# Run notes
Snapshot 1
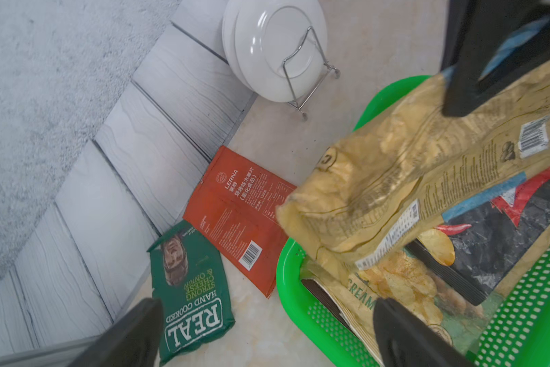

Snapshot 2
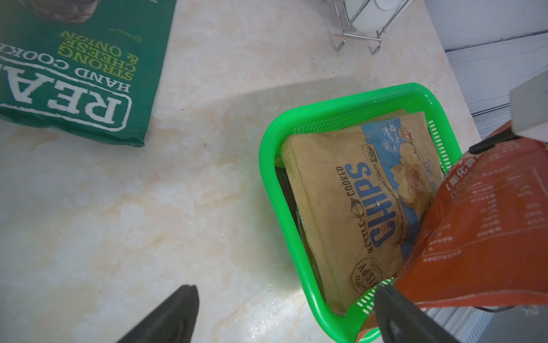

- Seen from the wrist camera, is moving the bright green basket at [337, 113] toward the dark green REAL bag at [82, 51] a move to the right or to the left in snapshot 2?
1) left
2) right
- 1
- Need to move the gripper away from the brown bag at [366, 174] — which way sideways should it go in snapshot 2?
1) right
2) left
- 2
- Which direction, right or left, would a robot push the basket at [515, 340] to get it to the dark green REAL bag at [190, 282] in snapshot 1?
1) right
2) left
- 2
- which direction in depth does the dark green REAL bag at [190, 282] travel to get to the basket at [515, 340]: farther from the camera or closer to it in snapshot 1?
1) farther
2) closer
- 2
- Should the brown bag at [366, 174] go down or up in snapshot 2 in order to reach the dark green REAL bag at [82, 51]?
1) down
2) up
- 2
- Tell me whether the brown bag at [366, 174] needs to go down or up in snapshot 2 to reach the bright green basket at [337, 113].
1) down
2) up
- 2
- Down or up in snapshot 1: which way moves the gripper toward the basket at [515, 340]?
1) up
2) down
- 2
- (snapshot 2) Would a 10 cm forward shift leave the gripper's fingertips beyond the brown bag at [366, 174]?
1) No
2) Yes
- 1
